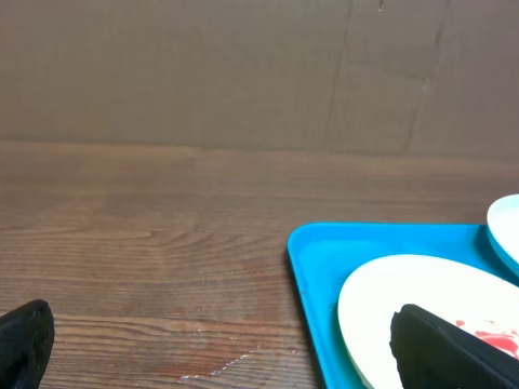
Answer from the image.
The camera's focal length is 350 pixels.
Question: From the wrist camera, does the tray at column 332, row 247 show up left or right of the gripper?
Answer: right

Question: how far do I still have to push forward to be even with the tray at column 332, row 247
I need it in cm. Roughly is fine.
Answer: 25

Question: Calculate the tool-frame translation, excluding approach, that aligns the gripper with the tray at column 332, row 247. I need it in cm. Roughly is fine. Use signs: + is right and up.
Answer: (12, -15)

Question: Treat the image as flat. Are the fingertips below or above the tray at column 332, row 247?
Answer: below

